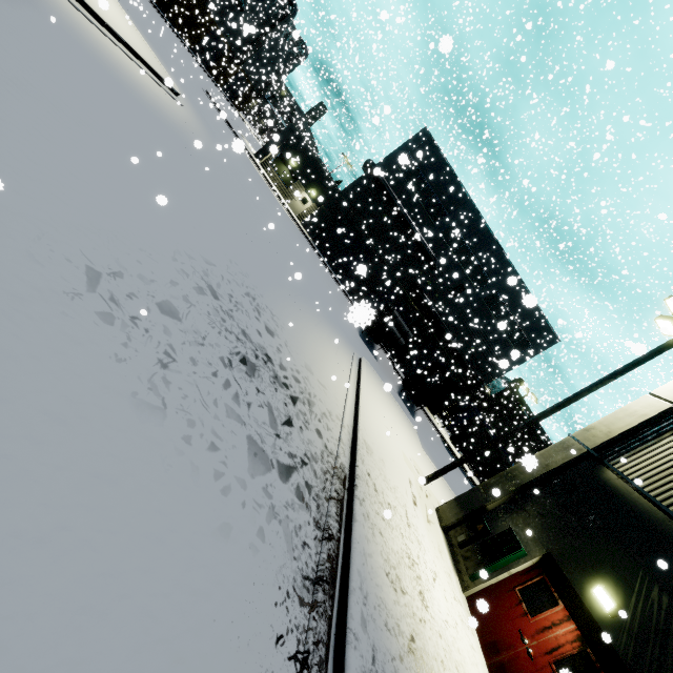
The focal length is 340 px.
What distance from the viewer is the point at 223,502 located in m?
3.72

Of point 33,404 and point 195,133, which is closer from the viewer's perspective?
point 33,404

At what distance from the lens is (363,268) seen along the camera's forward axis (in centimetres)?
572

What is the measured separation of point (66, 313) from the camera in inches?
133

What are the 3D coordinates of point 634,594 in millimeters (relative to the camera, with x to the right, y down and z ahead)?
(5700, 4936, 6434)

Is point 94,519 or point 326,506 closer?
point 94,519

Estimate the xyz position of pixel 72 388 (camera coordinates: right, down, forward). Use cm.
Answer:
(-234, 46, 298)

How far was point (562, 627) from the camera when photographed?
677 centimetres

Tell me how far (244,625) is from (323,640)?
117 cm

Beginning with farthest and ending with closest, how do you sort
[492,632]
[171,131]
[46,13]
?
[171,131], [46,13], [492,632]

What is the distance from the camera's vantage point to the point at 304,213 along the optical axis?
34.4m

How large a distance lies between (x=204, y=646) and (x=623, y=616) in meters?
7.64

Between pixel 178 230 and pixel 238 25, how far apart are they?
203 ft

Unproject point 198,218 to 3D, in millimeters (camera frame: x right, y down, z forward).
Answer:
(-3554, -3040, 8648)

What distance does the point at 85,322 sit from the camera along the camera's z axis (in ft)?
11.6

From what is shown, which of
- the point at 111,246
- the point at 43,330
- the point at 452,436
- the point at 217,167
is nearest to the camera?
the point at 43,330

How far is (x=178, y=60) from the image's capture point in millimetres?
27219

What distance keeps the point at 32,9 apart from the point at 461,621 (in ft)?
52.7

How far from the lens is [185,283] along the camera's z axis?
5.98 metres

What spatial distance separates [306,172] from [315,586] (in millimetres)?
35424

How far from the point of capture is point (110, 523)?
8.55ft

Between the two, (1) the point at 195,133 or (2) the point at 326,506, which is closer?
(2) the point at 326,506

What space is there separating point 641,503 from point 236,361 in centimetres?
963
